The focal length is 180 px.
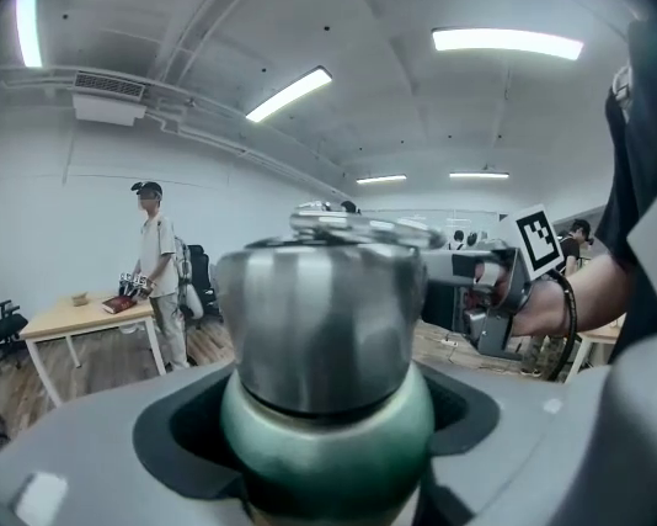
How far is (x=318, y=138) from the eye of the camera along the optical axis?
4.054 meters

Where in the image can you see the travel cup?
(325, 435)

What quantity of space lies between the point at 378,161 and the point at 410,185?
115.1 centimetres

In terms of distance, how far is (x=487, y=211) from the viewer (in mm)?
3818

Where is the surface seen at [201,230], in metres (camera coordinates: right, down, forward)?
(-2.175, -0.569, 2.799)

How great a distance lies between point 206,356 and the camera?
1684mm

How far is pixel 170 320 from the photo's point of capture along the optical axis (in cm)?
128.0

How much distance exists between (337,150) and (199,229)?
3930 mm

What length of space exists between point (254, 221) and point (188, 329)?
2.379m

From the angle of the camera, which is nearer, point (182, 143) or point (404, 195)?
point (182, 143)

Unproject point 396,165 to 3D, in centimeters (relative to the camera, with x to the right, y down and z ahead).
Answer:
(200.4, -289.0, 497.9)

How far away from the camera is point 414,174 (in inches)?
193.77

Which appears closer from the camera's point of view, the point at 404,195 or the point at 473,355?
the point at 473,355

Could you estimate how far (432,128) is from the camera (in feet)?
10.263

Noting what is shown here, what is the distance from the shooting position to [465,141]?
10.525ft

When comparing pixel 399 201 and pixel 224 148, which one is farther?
pixel 399 201

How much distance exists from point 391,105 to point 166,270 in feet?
13.239

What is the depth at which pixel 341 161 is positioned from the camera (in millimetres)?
5286
